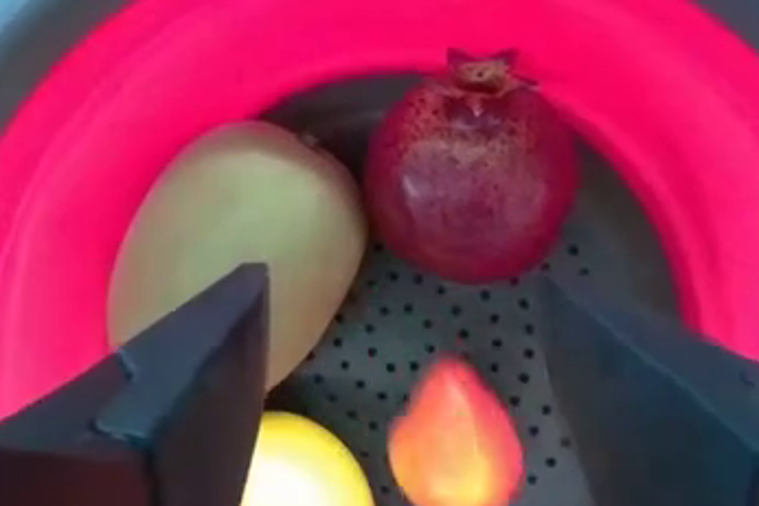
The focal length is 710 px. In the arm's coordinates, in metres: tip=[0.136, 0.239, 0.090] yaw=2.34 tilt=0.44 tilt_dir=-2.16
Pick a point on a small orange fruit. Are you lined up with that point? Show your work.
Small orange fruit: at (455, 441)
Spot straight below the gripper: (408, 280)
Error right in the picture ~ 0.011 m
Error up in the picture ~ -0.038 m
Picture right, in the arm's axes = (cos(yaw), sin(yaw)) = (cos(2.34), sin(2.34)) = (-0.696, 0.718)
Picture up, in the arm's axes = (-sin(yaw), cos(yaw)) = (-0.718, -0.696)
Move = error right * picture right + error up * picture up = 0.011 * (-0.696, 0.718) + (-0.038) * (-0.718, -0.696) = (0.020, 0.034) m
Target = tip + move = (0.136, 0.239) + (0.020, 0.034) = (0.156, 0.273) m
Length of the move = sqrt(0.020**2 + 0.034**2) = 0.039 m
Lined up (within 0.02 m)? 0.039 >= 0.02, so no
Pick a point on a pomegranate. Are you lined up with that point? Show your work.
Pomegranate: at (470, 185)
Spot straight below the gripper: (408, 280)
Error right in the picture ~ 0.014 m
Error up in the picture ~ 0.021 m
Picture right, in the arm's axes = (cos(yaw), sin(yaw)) = (cos(2.34), sin(2.34)) = (-0.696, 0.718)
Picture up, in the arm's axes = (-sin(yaw), cos(yaw)) = (-0.718, -0.696)
Move = error right * picture right + error up * picture up = 0.014 * (-0.696, 0.718) + 0.021 * (-0.718, -0.696) = (-0.025, -0.005) m
Target = tip + move = (0.136, 0.239) + (-0.025, -0.005) = (0.111, 0.234) m
Length of the move = sqrt((-0.025)**2 + (-0.005)**2) = 0.025 m
Lined up (within 0.02 m)? 0.025 >= 0.02, so no
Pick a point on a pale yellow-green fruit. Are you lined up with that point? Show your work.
Pale yellow-green fruit: at (235, 233)
Spot straight below the gripper: (408, 280)
Error right in the picture ~ -0.037 m
Error up in the picture ~ 0.012 m
Picture right, in the arm's axes = (cos(yaw), sin(yaw)) = (cos(2.34), sin(2.34)) = (-0.696, 0.718)
Picture up, in the arm's axes = (-sin(yaw), cos(yaw)) = (-0.718, -0.696)
Move = error right * picture right + error up * picture up = -0.037 * (-0.696, 0.718) + 0.012 * (-0.718, -0.696) = (0.017, -0.035) m
Target = tip + move = (0.136, 0.239) + (0.017, -0.035) = (0.153, 0.204) m
Length of the move = sqrt(0.017**2 + (-0.035)**2) = 0.039 m
Lined up (within 0.02 m)? 0.039 >= 0.02, so no
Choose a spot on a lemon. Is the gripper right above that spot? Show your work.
Lemon: at (290, 496)
Spot straight below the gripper: (408, 280)
Error right in the picture ~ -0.028 m
Error up in the picture ~ -0.049 m
Picture right, in the arm's axes = (cos(yaw), sin(yaw)) = (cos(2.34), sin(2.34)) = (-0.696, 0.718)
Picture up, in the arm's axes = (-sin(yaw), cos(yaw)) = (-0.718, -0.696)
Move = error right * picture right + error up * picture up = -0.028 * (-0.696, 0.718) + (-0.049) * (-0.718, -0.696) = (0.055, 0.014) m
Target = tip + move = (0.136, 0.239) + (0.055, 0.014) = (0.191, 0.253) m
Length of the move = sqrt(0.055**2 + 0.014**2) = 0.057 m
Lined up (within 0.02 m)? 0.057 >= 0.02, so no
